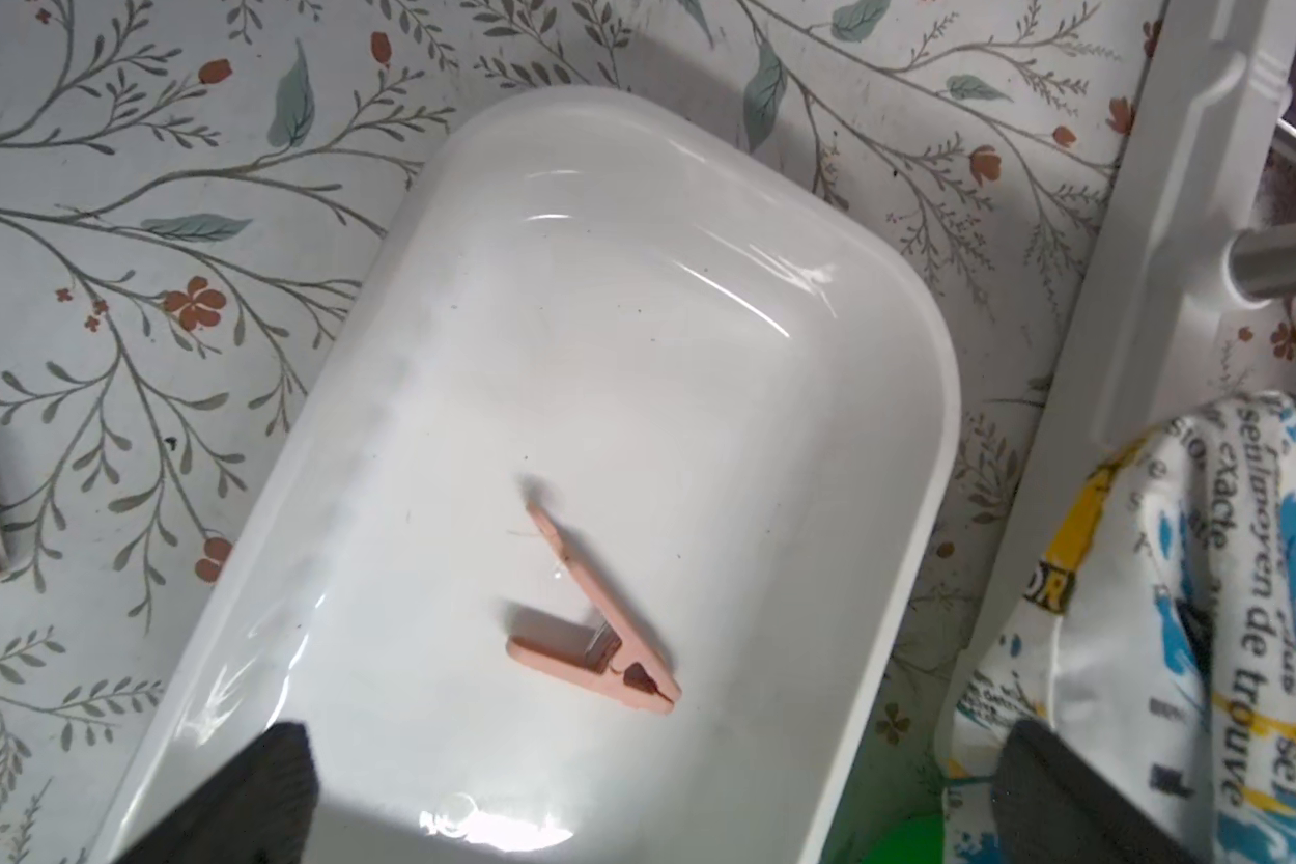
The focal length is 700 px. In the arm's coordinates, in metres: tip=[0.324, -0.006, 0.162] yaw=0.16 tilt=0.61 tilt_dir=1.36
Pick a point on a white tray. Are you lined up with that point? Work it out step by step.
White tray: pixel (632, 330)
Going straight down, the gripper lands at: (546, 564)
Gap right in the picture ≈ 0.029 m
Gap up in the picture ≈ 0.073 m
Picture right, in the arm's axes = (cos(yaw), sin(yaw)) = (cos(0.16), sin(0.16)) = (0.987, 0.159)
Picture up, in the arm's axes = (-sin(yaw), cos(yaw)) = (-0.159, 0.987)
Move = gap right × picture right + gap up × picture up = 0.029 × (0.987, 0.159) + 0.073 × (-0.159, 0.987) = (0.017, 0.077) m
New position = tip + move = (0.324, -0.006) + (0.017, 0.077) = (0.341, 0.071) m
Length of the move = √(0.017² + 0.077²) = 0.079 m
Lined up (within 0.02 m)? 0.079 ≥ 0.02, so no
